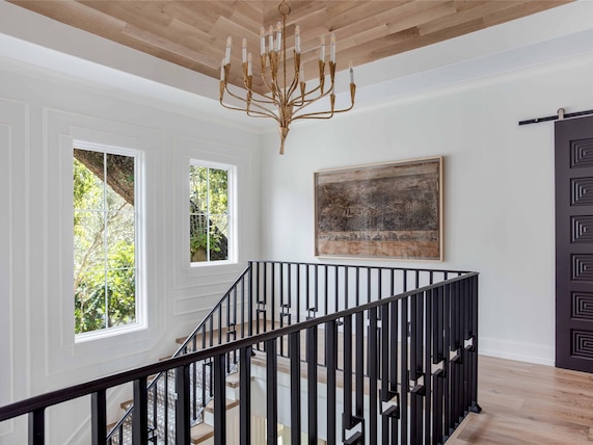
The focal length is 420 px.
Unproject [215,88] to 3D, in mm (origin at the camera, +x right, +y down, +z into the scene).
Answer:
(-865, -1426, 4437)

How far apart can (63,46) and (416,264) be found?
12.4 ft

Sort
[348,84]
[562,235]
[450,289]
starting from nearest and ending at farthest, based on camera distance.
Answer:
[450,289] → [562,235] → [348,84]

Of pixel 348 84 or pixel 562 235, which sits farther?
pixel 348 84

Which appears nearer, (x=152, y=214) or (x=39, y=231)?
(x=39, y=231)

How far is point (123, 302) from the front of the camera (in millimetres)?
4343

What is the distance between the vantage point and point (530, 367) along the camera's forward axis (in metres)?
3.56

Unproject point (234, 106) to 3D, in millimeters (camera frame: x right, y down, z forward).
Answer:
(-708, -1317, 4721)

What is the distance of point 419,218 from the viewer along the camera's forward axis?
434cm

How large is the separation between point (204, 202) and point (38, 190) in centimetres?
194

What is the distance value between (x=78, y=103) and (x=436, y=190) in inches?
141

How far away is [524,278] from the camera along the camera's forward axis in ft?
12.3

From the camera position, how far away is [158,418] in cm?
411

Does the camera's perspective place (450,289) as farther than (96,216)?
No

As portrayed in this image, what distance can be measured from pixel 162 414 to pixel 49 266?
5.87 feet

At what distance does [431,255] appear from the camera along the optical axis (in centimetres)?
426

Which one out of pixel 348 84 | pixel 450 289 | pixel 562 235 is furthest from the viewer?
pixel 348 84

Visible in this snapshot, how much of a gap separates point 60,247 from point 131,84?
167 cm

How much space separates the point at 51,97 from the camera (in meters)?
3.72

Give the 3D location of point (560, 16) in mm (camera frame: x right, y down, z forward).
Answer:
(1959, -1531, 3074)

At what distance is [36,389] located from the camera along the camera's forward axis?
3.58m

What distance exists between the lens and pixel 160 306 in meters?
4.58

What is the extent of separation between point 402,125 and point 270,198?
6.81ft
